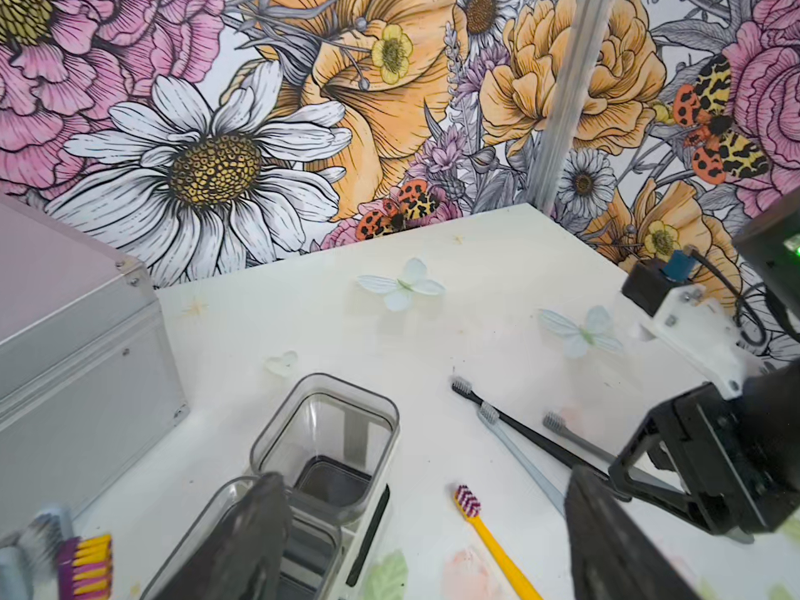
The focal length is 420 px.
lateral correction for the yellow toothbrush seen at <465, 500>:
Right: 2.9 cm
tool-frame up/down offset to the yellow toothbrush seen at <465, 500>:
Down: 23.0 cm
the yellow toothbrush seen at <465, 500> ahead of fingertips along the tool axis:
15.9 cm
